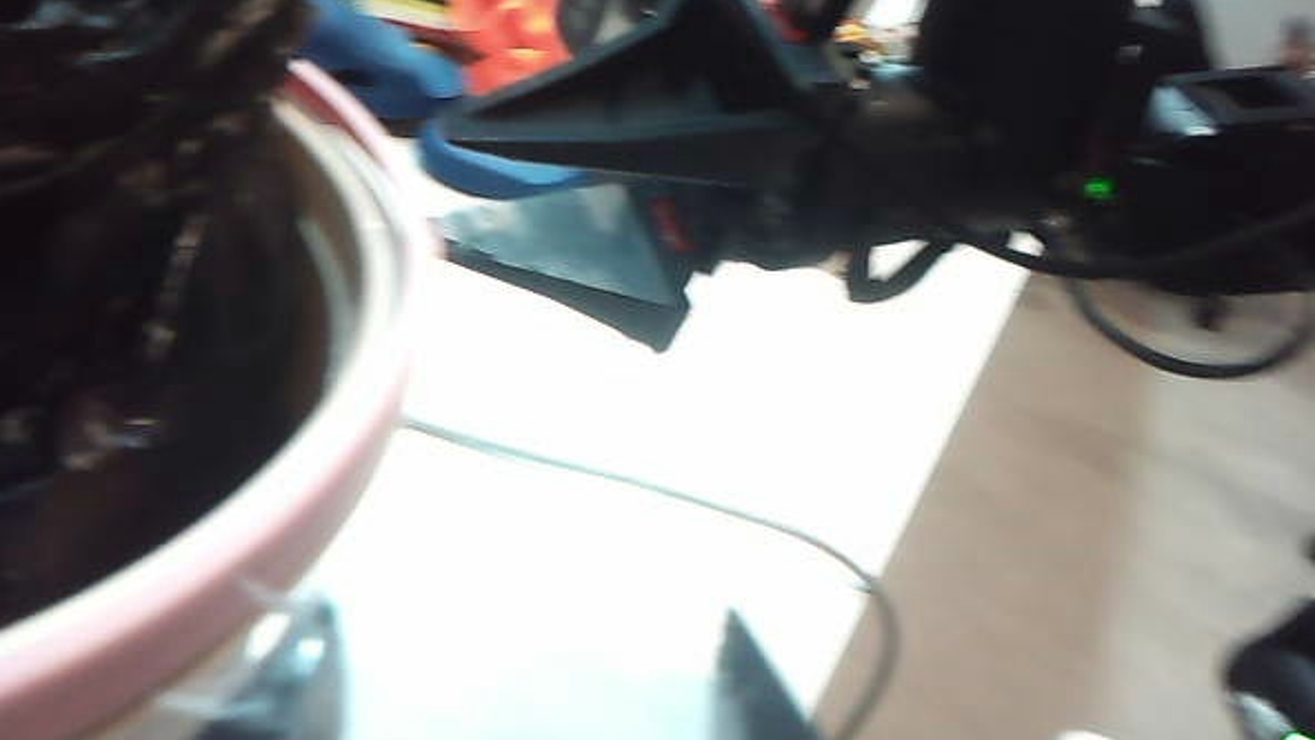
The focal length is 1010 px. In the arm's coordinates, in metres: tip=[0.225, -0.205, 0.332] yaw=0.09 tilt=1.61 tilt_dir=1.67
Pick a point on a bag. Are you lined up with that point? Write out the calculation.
Bag: pixel (72, 87)
Going straight down, the gripper lands: below the picture
Gap right in the picture ≈ -0.075 m
Gap up in the picture ≈ 0.070 m
Picture right, in the arm's axes = (cos(yaw), sin(yaw)) = (cos(0.09), sin(0.09)) = (0.996, 0.090)
Picture up, in the arm's axes = (-sin(yaw), cos(yaw)) = (-0.090, 0.996)
Move = gap right × picture right + gap up × picture up = -0.075 × (0.996, 0.090) + 0.070 × (-0.090, 0.996) = (-0.081, 0.063) m
Target = tip + move = (0.225, -0.205) + (-0.081, 0.063) = (0.144, -0.142) m
Distance to move = √((-0.081)² + 0.063²) = 0.103 m
Lined up (within 0.02 m)? 0.103 ≥ 0.02, so no
